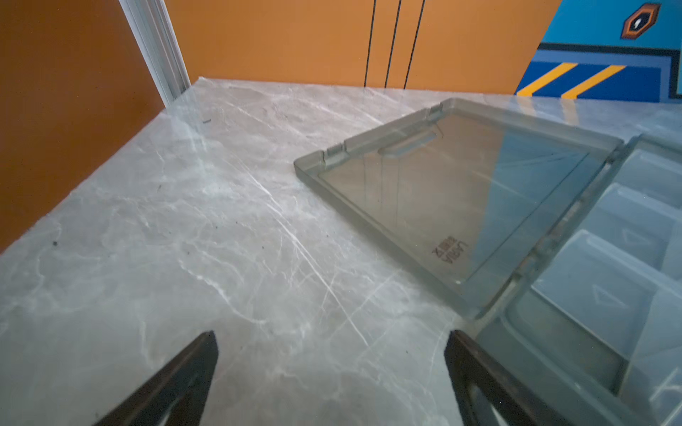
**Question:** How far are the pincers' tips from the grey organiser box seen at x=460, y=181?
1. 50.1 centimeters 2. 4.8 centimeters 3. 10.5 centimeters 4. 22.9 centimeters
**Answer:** 4

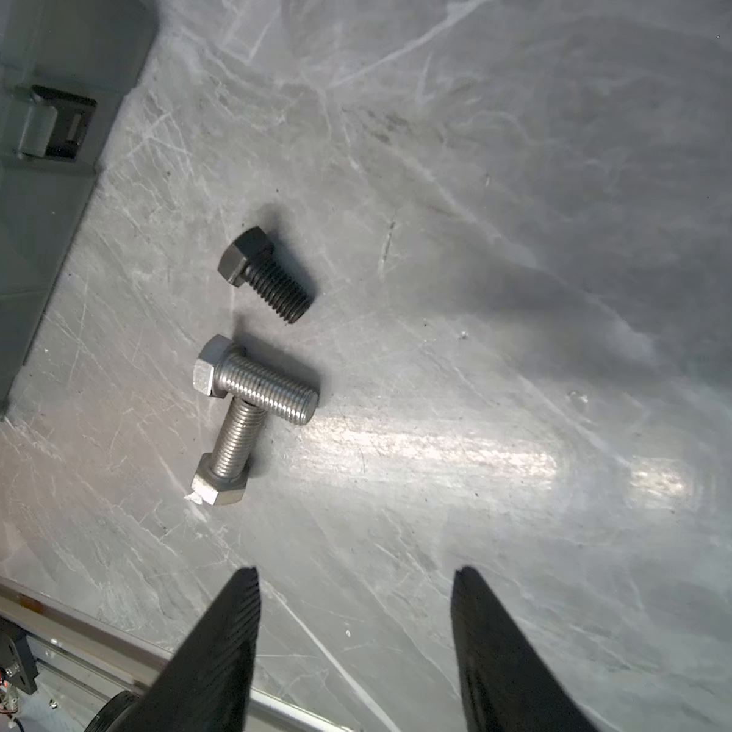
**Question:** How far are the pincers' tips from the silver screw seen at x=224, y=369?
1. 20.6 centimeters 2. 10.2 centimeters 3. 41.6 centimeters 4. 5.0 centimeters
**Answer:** 2

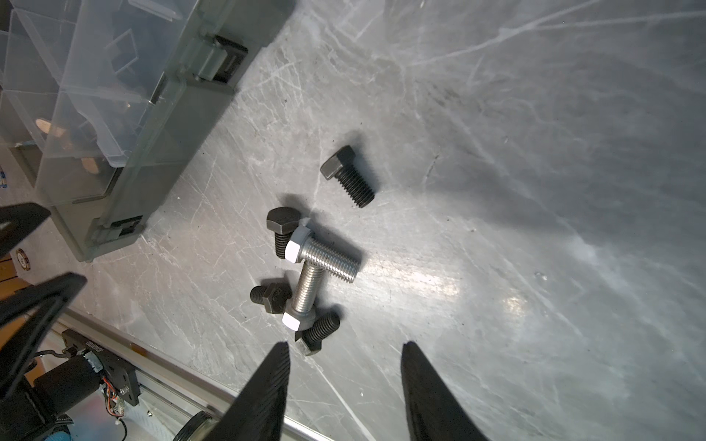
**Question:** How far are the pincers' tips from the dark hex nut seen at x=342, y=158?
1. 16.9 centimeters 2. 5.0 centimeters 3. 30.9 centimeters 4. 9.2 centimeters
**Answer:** 4

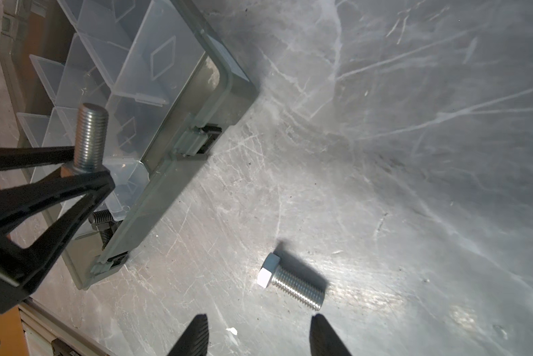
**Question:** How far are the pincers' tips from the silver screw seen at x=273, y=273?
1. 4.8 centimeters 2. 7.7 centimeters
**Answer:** 2

